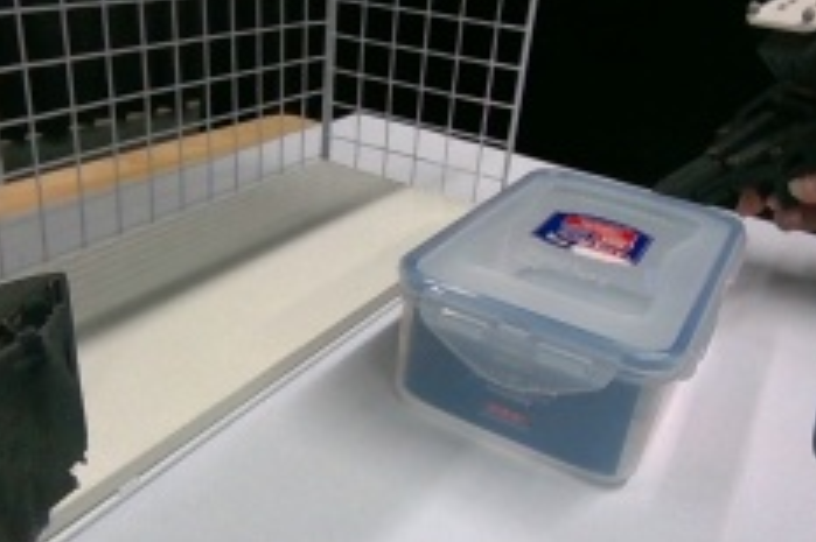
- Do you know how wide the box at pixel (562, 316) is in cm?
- 12.4 centimetres
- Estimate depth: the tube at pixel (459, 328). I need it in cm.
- Not found
